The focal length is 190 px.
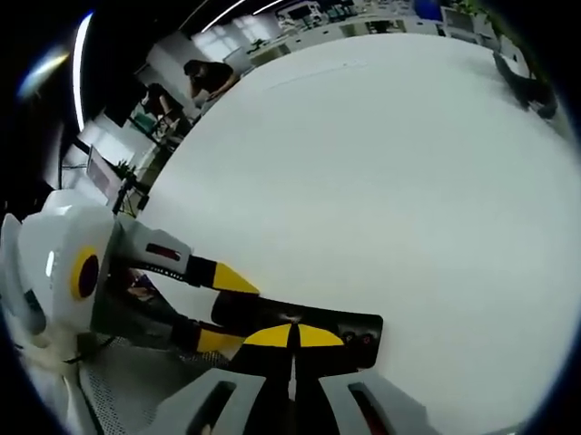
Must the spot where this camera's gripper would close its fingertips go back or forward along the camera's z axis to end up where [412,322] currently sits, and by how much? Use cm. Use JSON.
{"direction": "back", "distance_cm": 2.3}

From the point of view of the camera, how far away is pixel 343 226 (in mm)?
162

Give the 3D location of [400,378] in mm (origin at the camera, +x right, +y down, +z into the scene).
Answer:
(77, 102, 89)

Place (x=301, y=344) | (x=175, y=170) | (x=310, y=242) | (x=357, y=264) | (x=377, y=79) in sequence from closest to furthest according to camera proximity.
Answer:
(x=301, y=344)
(x=357, y=264)
(x=310, y=242)
(x=377, y=79)
(x=175, y=170)

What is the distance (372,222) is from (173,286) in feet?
0.92

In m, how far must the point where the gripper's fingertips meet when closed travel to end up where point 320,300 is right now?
0.02

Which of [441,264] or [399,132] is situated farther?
[399,132]

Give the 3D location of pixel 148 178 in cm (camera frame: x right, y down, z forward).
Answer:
(-159.4, -62.1, 162.9)

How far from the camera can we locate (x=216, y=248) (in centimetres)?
22.9

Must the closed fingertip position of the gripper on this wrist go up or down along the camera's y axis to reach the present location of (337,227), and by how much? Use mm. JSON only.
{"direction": "up", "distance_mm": 60}

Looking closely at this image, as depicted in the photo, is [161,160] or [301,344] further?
[161,160]

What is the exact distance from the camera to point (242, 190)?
252 mm

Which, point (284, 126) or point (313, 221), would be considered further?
point (284, 126)

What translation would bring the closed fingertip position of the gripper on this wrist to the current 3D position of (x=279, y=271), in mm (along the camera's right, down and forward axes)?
(-23, -21, 45)

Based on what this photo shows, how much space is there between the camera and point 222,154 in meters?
0.34

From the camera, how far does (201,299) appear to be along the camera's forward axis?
0.20 m

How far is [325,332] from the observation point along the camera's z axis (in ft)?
0.30

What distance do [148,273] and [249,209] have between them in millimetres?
285

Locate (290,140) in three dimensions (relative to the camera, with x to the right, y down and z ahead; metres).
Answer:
(-0.002, -0.136, 0.254)

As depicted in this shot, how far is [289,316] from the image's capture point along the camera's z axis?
133 mm

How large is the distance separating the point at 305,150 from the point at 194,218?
205mm

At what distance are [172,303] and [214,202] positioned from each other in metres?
0.17

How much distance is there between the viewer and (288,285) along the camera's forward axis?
16.3cm

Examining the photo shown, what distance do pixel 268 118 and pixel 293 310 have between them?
347 mm

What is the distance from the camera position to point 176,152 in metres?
0.61

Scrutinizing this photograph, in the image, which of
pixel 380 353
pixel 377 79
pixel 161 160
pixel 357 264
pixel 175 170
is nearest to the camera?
pixel 380 353

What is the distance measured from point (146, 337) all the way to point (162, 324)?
0.02m
